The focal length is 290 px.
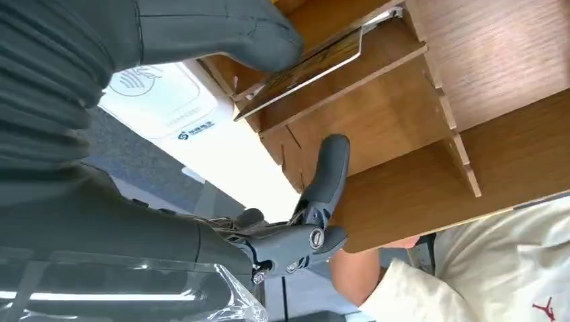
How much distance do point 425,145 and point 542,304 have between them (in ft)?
1.845

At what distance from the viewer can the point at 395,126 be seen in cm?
20.2

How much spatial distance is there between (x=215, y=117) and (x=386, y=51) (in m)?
0.143

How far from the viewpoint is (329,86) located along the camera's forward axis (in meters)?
0.154

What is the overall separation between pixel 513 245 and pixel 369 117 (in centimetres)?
59.6

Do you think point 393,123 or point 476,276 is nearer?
point 393,123

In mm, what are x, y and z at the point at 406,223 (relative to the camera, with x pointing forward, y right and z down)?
(190, 79, 39)

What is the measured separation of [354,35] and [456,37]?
0.271 feet

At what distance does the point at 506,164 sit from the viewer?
17.6 centimetres

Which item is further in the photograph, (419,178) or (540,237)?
(540,237)

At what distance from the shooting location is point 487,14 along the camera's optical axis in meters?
0.161

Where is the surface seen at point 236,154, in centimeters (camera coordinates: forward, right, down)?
(31.2, -5.2, -0.9)

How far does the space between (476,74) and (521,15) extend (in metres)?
0.035

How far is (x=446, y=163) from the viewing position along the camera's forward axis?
19.5 cm

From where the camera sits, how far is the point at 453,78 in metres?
0.182

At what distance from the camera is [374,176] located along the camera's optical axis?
0.219 meters

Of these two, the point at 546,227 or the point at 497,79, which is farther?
the point at 546,227

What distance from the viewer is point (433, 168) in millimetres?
198

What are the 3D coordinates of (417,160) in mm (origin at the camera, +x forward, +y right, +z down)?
(207, 94, -2)

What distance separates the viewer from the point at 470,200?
176 millimetres

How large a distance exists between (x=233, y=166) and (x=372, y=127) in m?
0.174
